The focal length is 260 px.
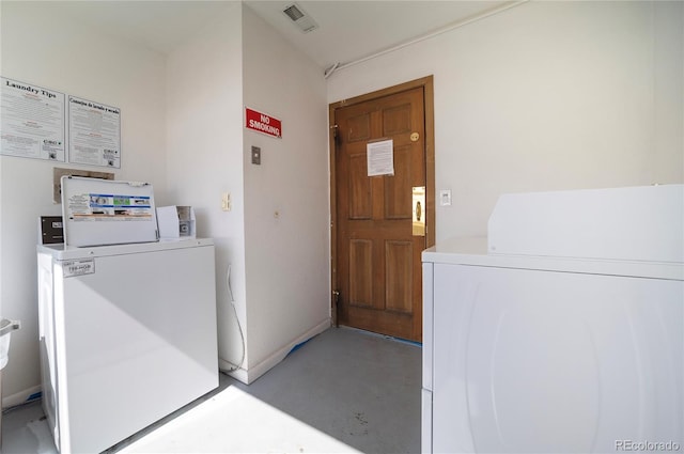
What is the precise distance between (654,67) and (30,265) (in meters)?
3.75

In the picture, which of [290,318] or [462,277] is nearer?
[462,277]

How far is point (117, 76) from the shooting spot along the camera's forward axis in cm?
190

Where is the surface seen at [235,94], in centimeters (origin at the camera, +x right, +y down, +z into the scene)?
(-70, -87, 171)

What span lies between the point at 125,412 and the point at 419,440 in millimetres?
1409

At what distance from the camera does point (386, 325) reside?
233 cm

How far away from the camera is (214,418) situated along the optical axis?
141 centimetres

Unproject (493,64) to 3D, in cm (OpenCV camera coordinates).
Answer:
(106, -114, 184)

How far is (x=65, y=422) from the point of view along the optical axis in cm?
110

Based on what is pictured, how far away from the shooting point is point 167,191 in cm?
215

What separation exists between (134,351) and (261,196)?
43.0 inches

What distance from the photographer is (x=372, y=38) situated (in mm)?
2064

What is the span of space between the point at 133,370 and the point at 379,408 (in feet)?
4.24

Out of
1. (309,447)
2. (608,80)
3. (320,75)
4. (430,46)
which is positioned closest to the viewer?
(309,447)

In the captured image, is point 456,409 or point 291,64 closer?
point 456,409

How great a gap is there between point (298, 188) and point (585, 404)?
198 centimetres

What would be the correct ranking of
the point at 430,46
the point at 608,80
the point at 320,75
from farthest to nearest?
the point at 320,75 > the point at 430,46 > the point at 608,80

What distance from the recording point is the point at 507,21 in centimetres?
179

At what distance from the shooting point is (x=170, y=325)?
1.41m

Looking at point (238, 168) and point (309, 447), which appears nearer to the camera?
point (309, 447)

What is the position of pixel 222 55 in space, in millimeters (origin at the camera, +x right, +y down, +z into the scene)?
(-808, -1167, 1776)

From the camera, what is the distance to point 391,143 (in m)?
2.22

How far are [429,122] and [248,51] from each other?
4.53ft
